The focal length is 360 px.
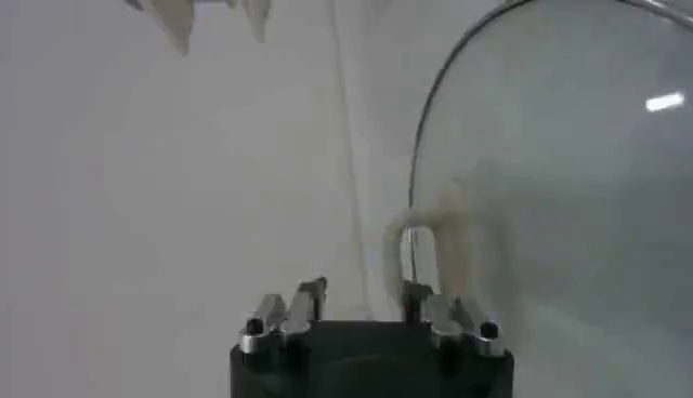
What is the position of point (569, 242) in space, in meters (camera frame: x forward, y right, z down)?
(0.176, 0.111, 0.022)

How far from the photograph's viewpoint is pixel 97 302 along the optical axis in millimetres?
556

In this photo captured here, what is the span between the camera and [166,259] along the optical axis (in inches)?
22.32

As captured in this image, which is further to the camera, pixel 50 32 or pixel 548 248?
pixel 50 32

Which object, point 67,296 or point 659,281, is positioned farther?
point 67,296

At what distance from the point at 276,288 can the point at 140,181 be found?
274 millimetres

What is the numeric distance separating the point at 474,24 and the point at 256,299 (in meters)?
0.518

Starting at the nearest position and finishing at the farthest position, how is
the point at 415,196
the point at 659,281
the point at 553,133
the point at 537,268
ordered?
the point at 659,281
the point at 553,133
the point at 537,268
the point at 415,196

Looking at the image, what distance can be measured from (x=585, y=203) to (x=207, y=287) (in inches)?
21.80

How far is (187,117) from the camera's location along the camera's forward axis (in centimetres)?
55.5

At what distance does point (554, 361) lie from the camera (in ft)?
0.655

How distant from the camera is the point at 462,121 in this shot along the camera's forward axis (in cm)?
24.6

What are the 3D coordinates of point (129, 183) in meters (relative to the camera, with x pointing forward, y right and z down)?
(0.548, -0.332, -0.025)

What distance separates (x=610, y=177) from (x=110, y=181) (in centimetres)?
61.3

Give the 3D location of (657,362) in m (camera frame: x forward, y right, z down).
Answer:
(0.144, 0.127, 0.066)

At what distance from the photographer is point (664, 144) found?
0.126 m

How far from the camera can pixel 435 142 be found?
288 mm

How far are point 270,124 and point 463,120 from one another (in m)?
0.395

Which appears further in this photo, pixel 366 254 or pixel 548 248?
pixel 366 254

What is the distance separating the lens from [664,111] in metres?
0.125

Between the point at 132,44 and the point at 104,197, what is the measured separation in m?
0.235

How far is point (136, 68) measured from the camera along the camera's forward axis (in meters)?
0.536

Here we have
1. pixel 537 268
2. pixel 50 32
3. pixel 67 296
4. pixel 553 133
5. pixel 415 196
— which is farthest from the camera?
pixel 67 296
